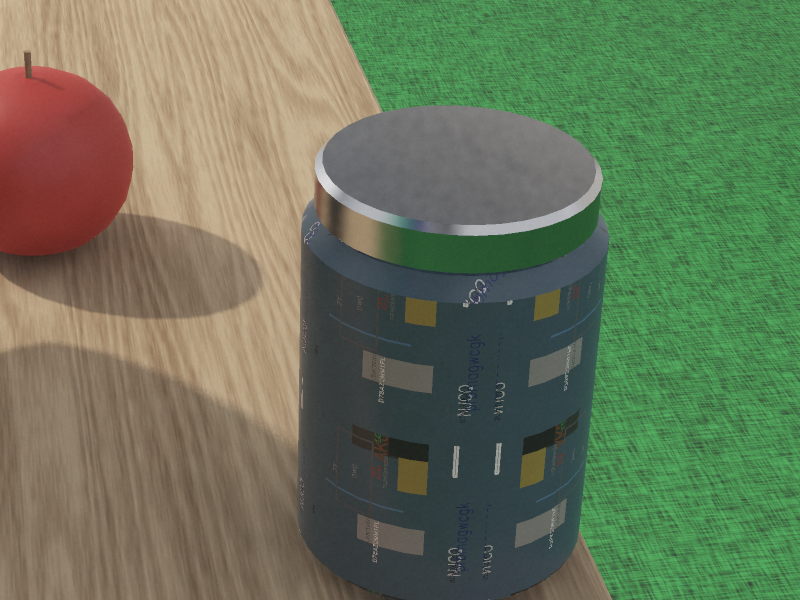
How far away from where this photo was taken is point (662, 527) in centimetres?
195.9

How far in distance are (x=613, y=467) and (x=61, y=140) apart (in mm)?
1419

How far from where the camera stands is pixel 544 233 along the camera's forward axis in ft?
1.649

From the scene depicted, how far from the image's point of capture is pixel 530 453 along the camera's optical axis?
533 millimetres

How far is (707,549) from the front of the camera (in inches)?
75.98

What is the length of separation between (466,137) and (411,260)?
5.6cm

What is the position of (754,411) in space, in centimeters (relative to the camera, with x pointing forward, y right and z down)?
(215.4, 39.4, 12.4)

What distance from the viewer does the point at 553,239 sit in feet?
1.659

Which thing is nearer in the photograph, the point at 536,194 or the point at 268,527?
the point at 536,194

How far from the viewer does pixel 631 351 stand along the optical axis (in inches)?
88.82

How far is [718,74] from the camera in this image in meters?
2.983

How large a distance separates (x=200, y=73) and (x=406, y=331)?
0.406 m

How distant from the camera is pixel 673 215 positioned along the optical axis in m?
2.562

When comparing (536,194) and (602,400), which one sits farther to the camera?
(602,400)

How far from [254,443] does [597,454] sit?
4.816 ft

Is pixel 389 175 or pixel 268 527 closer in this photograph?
pixel 389 175

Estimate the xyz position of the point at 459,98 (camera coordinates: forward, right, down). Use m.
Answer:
(2.867, 0.088, -0.298)
